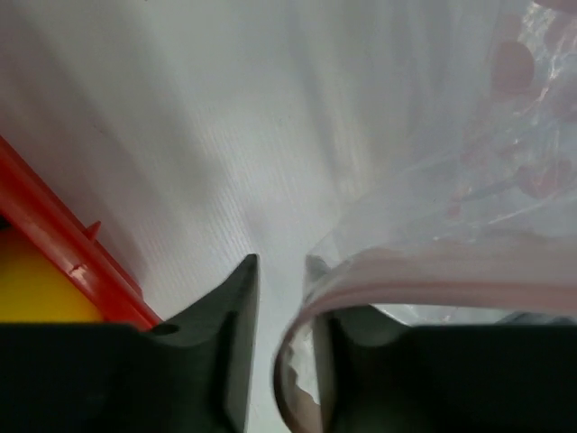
Q: The spot at (174,264) vs the spot at (540,79), which is nearer the lens? Answer in a sentence.
A: The spot at (174,264) is closer.
Q: Need the closer of the spot at (188,57) and the spot at (410,93) to the camera. Answer in a sentence.
A: It looks like the spot at (188,57) is nearer.
Q: checking depth order, the spot at (560,129) or the spot at (273,113) nearer the camera? Tell me briefly.
A: The spot at (273,113).
Q: What's the range from the camera to the spot at (318,210)? In centimeters, please. No need to be exact. Answer in a sentence.
A: I'd say 27 cm.
Q: Based on this photo, what's the distance between the spot at (188,57) and the spot at (540,79)? In centimeters, please. No need to be exact. Tell me briefly.
A: About 28 cm.
